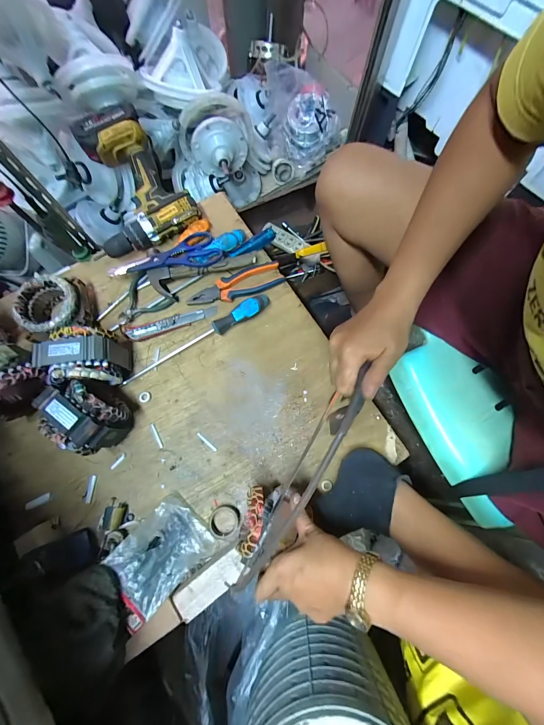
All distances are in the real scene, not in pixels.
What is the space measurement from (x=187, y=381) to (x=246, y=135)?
590mm

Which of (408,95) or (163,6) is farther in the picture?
(408,95)

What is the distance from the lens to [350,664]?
1.576 feet

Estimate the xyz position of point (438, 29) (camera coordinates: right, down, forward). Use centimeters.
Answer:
(33.9, -67.9, 58.4)

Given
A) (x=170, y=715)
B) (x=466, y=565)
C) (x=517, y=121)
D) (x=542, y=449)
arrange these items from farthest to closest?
(x=170, y=715) > (x=542, y=449) > (x=466, y=565) > (x=517, y=121)

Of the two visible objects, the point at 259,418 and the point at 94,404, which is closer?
the point at 94,404

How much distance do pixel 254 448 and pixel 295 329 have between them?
9.04 inches

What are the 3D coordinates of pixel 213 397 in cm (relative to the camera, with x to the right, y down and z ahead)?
(-10.4, 6.2, 51.2)

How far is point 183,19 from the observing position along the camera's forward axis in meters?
0.551

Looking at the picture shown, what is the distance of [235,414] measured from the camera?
0.505 metres

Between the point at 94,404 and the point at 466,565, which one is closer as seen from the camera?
the point at 466,565

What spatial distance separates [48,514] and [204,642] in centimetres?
37.0

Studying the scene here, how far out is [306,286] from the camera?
0.830 meters

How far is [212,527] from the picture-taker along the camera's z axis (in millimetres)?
453

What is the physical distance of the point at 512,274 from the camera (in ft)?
1.407

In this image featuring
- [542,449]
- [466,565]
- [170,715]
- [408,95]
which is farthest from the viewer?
[408,95]

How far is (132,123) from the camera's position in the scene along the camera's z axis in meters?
0.486

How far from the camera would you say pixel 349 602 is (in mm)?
267

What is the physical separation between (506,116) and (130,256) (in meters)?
0.573

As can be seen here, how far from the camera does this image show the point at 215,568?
412 mm

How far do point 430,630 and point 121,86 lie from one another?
873 mm

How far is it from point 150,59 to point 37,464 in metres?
0.822

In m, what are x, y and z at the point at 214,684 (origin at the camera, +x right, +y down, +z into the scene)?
(-0.116, 0.645, 0.574)
